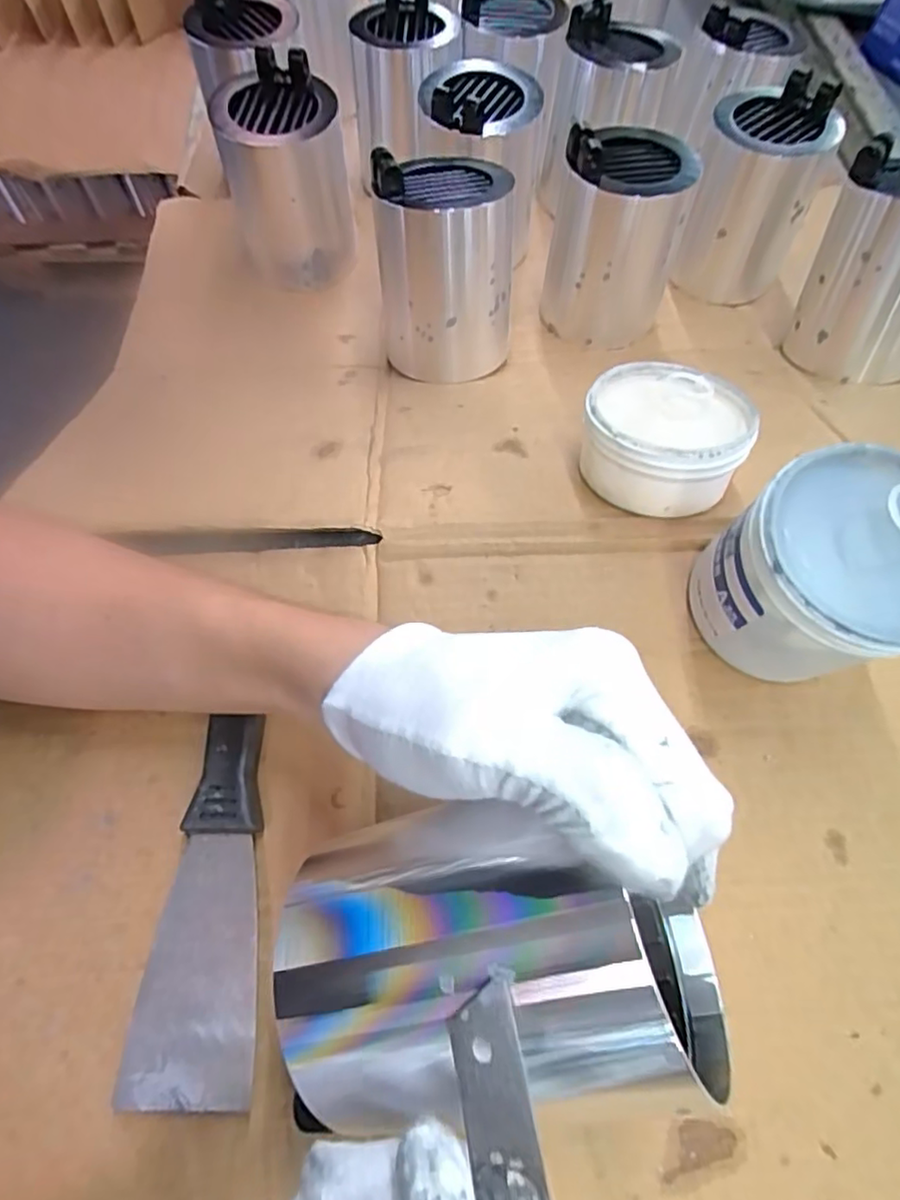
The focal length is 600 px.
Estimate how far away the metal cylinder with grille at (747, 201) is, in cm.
44.8
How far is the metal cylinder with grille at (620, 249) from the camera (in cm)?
42.3
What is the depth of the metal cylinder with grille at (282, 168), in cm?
44.9
